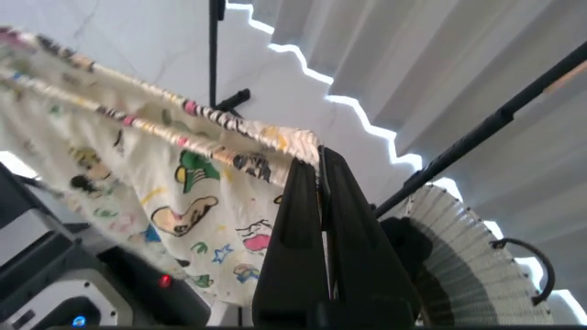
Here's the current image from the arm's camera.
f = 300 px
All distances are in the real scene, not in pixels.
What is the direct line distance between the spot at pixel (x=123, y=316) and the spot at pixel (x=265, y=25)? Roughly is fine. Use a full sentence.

The segment joining the spot at pixel (x=123, y=316) and the spot at pixel (x=265, y=25) has a length of 147 cm.

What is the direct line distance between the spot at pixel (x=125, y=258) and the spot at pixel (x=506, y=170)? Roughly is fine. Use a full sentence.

The segment joining the spot at pixel (x=125, y=258) and the spot at pixel (x=506, y=170) has a length of 128 cm.

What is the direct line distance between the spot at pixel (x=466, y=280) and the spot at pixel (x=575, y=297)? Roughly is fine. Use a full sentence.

The segment joining the spot at pixel (x=466, y=280) and the spot at pixel (x=575, y=297) has a length of 76 cm.

